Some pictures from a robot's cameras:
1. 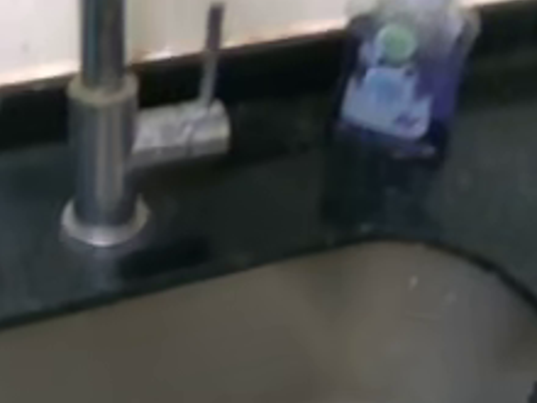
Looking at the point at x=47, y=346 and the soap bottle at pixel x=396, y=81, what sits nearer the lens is the point at x=47, y=346.
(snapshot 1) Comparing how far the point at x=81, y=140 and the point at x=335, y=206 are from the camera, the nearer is the point at x=81, y=140.
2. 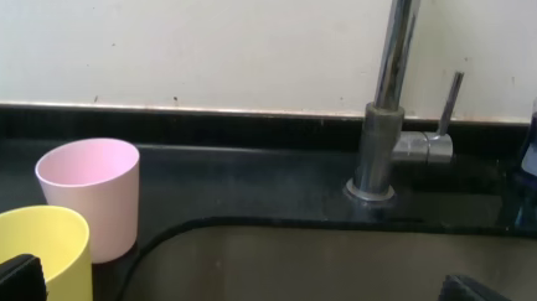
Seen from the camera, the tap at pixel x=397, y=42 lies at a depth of 369 mm.
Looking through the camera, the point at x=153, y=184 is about 431 mm away.
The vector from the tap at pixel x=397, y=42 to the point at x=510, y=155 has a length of 273 mm.
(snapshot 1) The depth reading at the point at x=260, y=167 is 534 mm.
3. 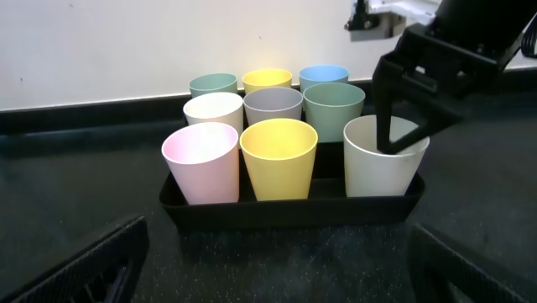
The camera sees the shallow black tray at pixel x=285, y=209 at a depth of 267 mm.
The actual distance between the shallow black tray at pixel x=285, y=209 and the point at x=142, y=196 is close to 193 mm.
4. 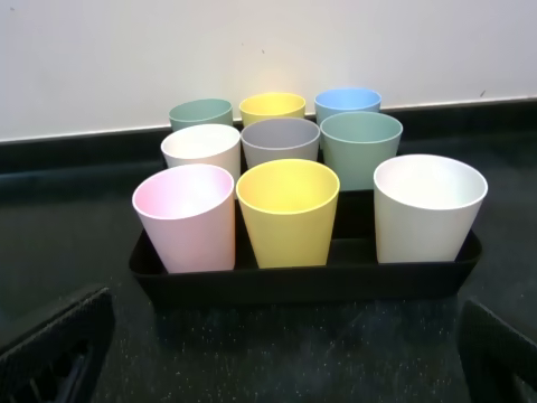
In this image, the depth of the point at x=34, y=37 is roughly 436 mm.
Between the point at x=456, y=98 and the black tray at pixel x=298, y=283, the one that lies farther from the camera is the point at x=456, y=98.
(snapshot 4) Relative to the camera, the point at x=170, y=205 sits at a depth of 290 mm.
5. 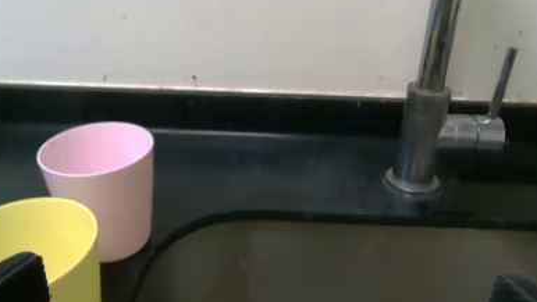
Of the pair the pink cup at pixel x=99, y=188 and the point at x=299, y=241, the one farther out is the point at x=299, y=241.
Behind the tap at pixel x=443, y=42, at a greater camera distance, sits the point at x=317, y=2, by 91 mm.
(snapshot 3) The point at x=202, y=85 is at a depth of 442 mm.
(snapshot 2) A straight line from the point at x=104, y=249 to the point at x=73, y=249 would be 64 mm long.
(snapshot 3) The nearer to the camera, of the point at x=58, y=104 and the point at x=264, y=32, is the point at x=264, y=32.
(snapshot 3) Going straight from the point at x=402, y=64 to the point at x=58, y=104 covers 580 mm.
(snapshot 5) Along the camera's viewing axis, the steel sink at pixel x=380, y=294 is 428 mm out.
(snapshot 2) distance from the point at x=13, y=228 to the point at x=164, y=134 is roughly 263 mm
